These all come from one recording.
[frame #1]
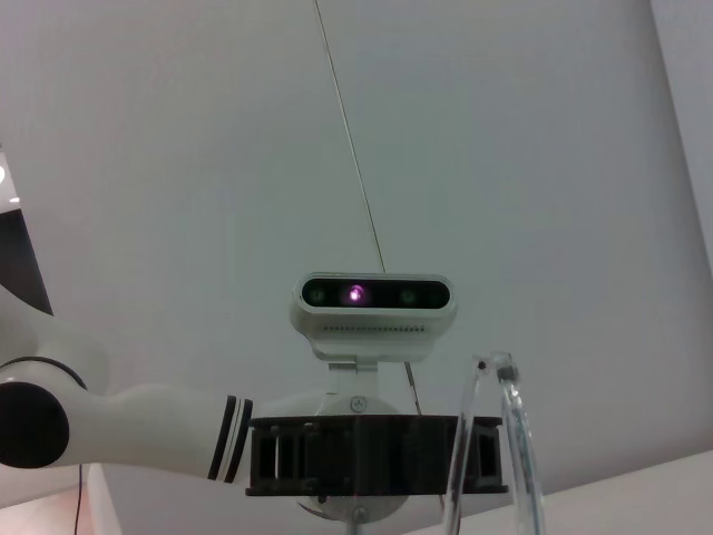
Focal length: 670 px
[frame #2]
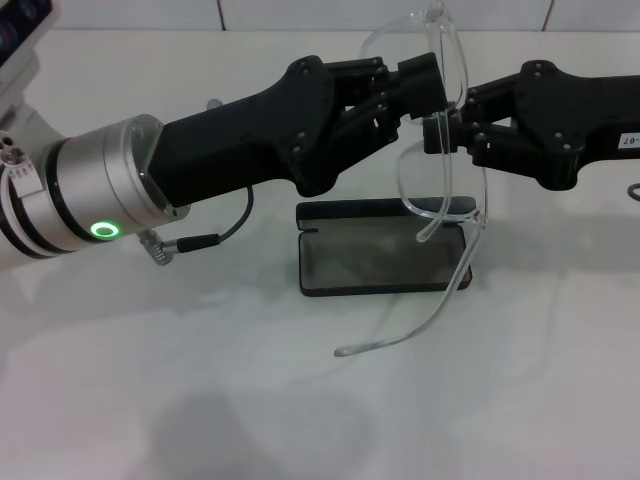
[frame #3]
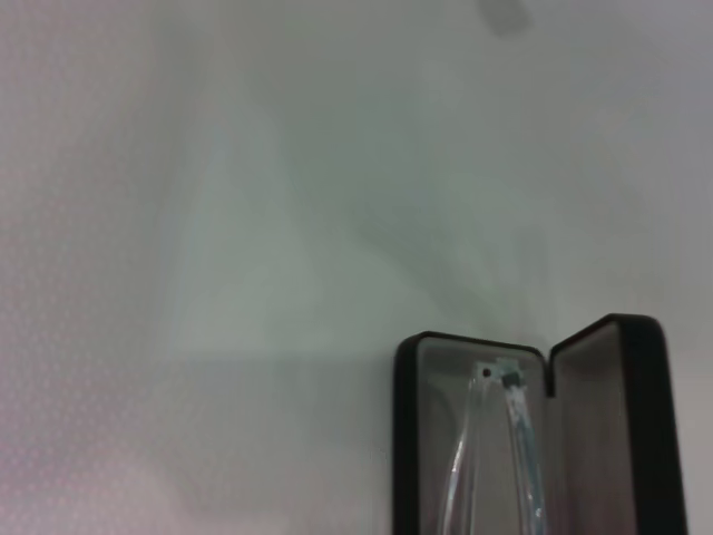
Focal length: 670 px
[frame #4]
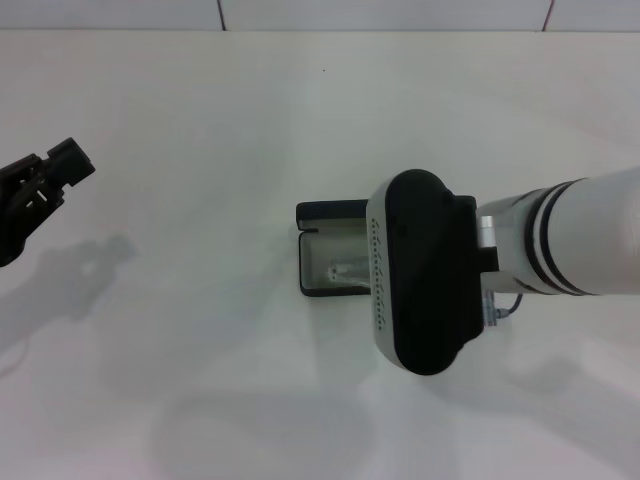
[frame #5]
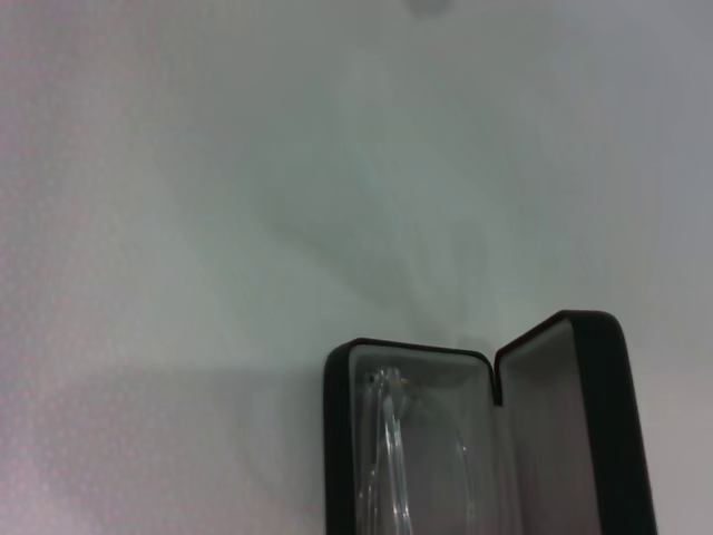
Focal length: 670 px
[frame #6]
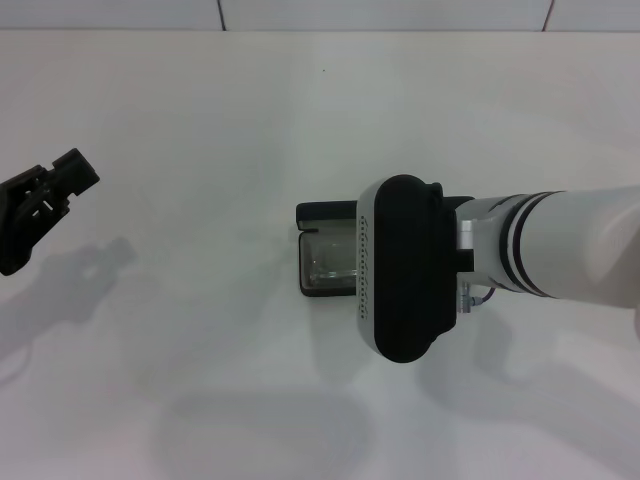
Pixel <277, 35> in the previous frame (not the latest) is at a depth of 0.239 metres.
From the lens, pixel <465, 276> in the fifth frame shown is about 0.251 metres away.
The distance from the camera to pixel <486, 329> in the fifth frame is 0.249 metres.
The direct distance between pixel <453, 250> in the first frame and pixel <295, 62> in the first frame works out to 0.280 metres.
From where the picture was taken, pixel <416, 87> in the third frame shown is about 0.281 metres away.
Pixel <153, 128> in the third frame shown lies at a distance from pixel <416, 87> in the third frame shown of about 0.109 metres.
